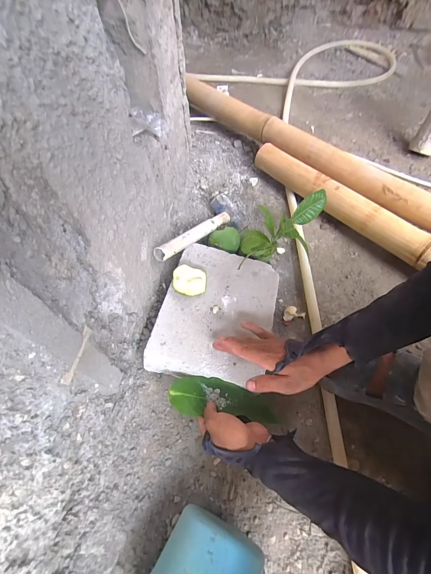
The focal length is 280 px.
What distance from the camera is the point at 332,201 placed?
0.66 metres

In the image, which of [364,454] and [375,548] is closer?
[375,548]

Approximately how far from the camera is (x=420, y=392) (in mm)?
382

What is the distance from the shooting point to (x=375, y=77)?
42.74 inches

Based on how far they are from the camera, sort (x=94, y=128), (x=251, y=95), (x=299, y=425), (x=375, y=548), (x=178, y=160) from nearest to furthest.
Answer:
(x=375, y=548)
(x=94, y=128)
(x=299, y=425)
(x=178, y=160)
(x=251, y=95)

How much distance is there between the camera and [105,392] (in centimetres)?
41.5

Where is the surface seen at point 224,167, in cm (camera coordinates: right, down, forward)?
(2.5, -34.5, 80.5)

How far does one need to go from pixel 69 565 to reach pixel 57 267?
39.3cm

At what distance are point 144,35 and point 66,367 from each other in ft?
1.58

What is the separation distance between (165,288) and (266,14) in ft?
4.67

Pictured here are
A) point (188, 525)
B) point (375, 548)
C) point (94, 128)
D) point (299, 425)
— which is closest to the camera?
point (375, 548)

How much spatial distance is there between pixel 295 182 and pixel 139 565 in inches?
31.43

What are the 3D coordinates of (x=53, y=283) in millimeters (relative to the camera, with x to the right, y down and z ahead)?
(-159, -4, 281)

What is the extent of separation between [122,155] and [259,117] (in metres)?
0.61

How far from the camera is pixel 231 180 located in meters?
0.78

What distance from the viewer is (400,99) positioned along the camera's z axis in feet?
3.50

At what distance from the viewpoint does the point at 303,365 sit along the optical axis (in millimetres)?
386

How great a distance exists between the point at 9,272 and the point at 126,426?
34.9 cm

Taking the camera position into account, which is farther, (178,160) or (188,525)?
(178,160)

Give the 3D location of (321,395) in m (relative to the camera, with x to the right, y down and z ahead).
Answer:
(0.190, 0.193, 0.508)

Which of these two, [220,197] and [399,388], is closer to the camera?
[399,388]

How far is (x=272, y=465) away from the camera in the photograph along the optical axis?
0.33 meters

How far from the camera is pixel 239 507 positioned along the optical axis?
0.44m
